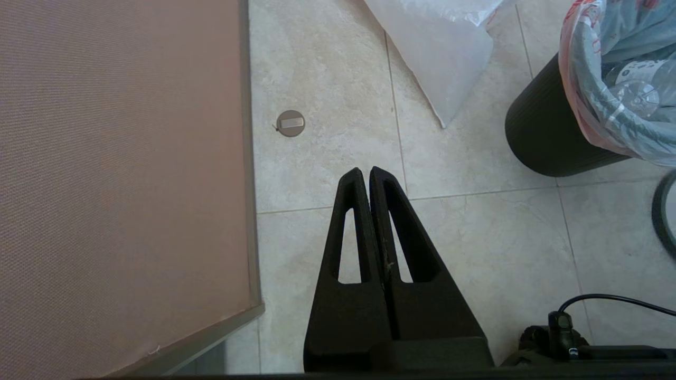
What depth does the camera see the bin seen at (546,139) at? Round it. Don't use digits.

sixty-one centimetres

Compute the depth of the surface at (528,65) in camera coordinates. Round it. Don't use digits.

seventy-six centimetres

Determine the distance from the bin seen at (546,139) to the surface at (528,65). Round it. Don't use digits.

twenty-four centimetres

Measure how far the surface at (477,109) and the surface at (337,159) are from each other. Round it. Don't use digits.

thirty-two centimetres

From the camera, how far is the surface at (23,262)? Round it. Don't use digits.

twenty-one centimetres

